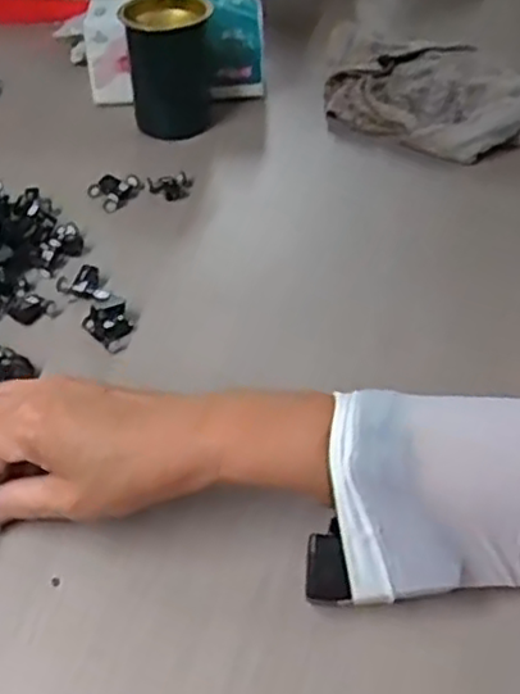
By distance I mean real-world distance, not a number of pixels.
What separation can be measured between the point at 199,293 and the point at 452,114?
26.6 centimetres

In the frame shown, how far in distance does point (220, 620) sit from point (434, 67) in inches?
20.10

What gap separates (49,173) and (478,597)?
18.59 inches

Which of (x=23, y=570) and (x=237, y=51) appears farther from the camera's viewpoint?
(x=237, y=51)

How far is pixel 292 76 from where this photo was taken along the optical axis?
785 millimetres

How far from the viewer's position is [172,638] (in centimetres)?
37.9

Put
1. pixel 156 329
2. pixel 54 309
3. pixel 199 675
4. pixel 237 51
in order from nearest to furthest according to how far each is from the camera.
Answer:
pixel 199 675, pixel 54 309, pixel 156 329, pixel 237 51

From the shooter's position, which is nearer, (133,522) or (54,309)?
(133,522)

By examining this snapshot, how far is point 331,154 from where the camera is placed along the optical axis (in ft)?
2.36

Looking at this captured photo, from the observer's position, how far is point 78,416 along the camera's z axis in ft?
1.25

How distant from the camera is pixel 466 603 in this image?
1.265 feet

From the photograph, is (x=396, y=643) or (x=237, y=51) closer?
(x=396, y=643)

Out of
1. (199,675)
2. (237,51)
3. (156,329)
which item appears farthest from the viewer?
(237,51)

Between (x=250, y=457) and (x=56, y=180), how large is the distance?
37.6 centimetres

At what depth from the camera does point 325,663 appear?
37.6 centimetres

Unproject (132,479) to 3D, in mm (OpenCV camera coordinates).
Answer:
(-60, 62, 374)

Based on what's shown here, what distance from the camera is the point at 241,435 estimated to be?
37.7cm

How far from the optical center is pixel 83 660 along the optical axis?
14.79 inches

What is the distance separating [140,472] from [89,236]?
0.28 m

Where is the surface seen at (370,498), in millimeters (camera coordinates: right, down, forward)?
(49, 68, 362)

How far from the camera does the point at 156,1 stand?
698mm

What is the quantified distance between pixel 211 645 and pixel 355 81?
539 millimetres

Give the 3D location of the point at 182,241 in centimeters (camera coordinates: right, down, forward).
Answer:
(-6.0, -8.1, 62.9)
